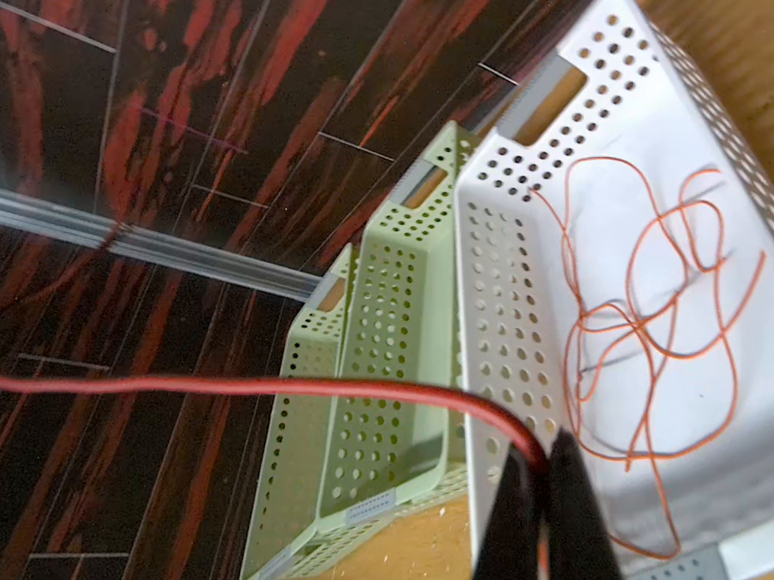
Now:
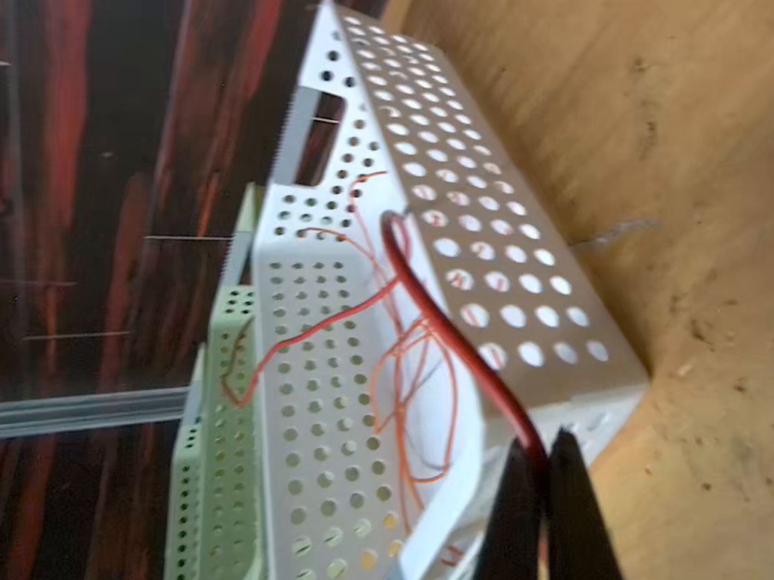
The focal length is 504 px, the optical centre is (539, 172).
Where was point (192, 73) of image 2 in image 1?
[416, 4]
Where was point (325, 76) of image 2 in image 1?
[583, 53]
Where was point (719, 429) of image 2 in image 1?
out of view
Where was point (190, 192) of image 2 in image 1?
[368, 105]
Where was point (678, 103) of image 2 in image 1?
out of view
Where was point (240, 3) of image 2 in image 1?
out of view
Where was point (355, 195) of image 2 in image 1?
[555, 165]
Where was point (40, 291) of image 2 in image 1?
[220, 150]
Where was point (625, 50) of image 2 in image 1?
out of view
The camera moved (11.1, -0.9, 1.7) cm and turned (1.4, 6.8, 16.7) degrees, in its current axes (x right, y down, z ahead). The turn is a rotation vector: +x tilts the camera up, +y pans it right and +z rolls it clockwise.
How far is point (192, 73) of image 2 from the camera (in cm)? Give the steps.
In image 1: (416, 4)
Lens distortion: small, but non-square pixels can throw off triangulation
Depth by eye ~ 49.6 cm
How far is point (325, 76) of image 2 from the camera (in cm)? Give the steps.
In image 1: (583, 53)
Lens distortion: small
With the camera's turn undone = (583, 53) rotated by (-1.4, -6.8, -16.7) degrees = (490, 67)
Shift in x = 490 - 325 = 165 px
Pixels from centre = 490 - 539 = -49 px
Depth = (focal length * move right - pixels from centre * move ahead) / shift = (504 * 11.1 - (-49) * 1.7) / 165 = (5594.4 - (-83.3)) / 165 = 5677.7 / 165 = 34.4 cm
